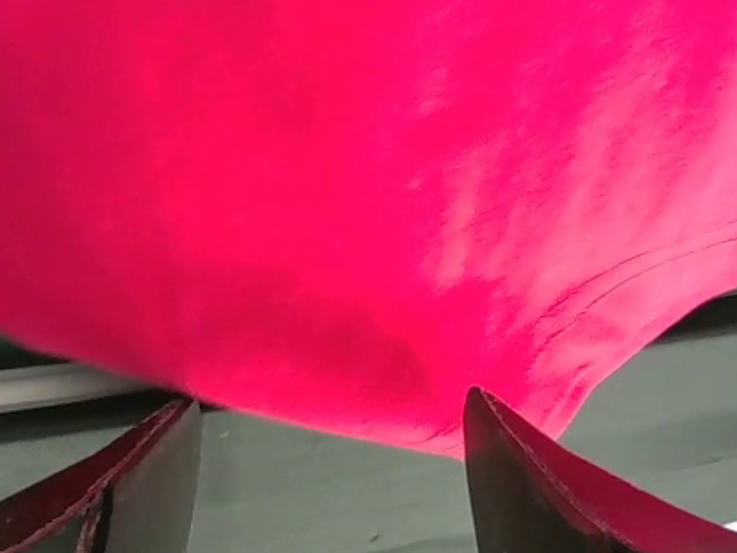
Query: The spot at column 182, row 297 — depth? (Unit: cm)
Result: 13.0 cm
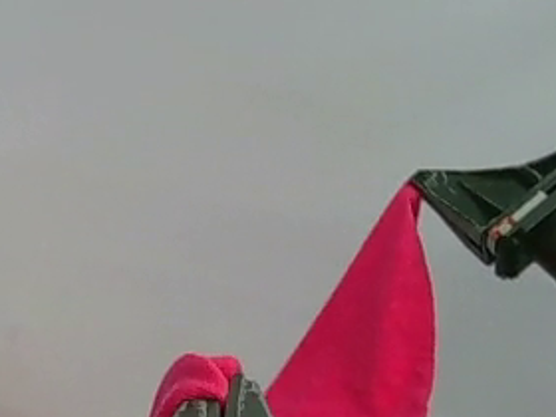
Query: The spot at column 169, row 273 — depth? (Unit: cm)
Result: 100.4 cm
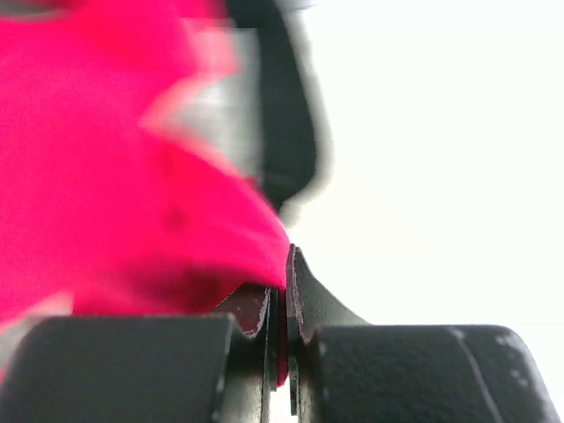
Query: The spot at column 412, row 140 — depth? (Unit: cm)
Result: 64.4 cm
